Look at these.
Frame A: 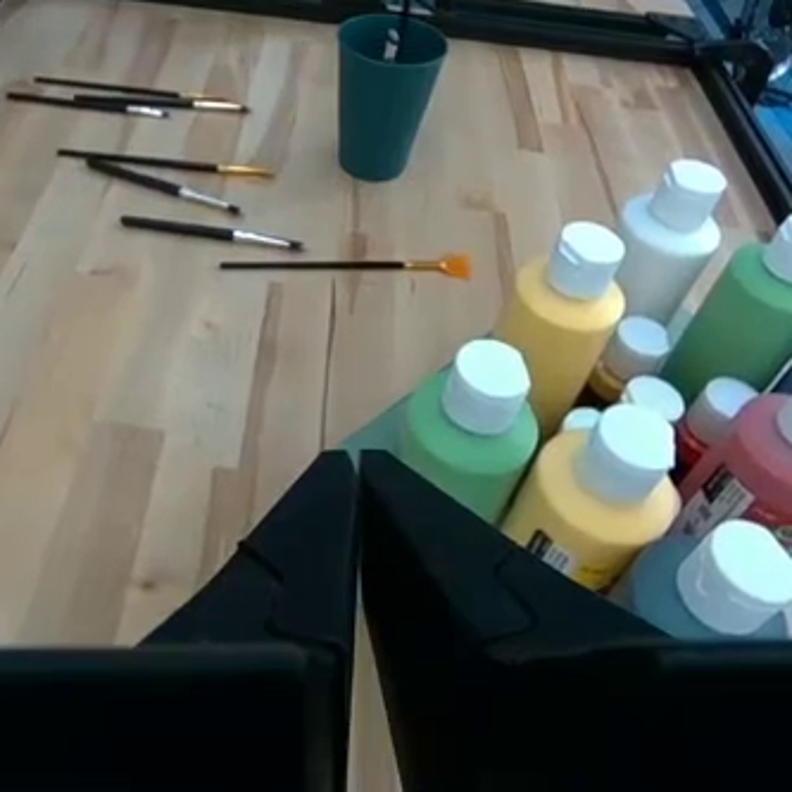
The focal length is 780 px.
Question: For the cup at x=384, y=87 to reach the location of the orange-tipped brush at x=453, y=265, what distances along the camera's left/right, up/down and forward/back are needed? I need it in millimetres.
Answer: Right: 49 mm, down: 132 mm, back: 8 mm

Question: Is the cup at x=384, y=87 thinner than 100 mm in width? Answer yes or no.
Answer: Yes

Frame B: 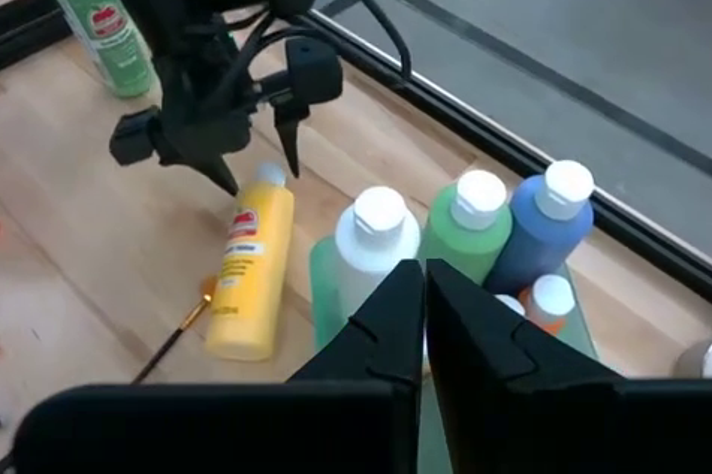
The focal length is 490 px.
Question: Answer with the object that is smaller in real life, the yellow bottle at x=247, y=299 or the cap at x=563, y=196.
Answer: The cap

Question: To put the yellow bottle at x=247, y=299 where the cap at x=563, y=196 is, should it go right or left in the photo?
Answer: Right

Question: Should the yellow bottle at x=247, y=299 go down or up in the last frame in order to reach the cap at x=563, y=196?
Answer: Up

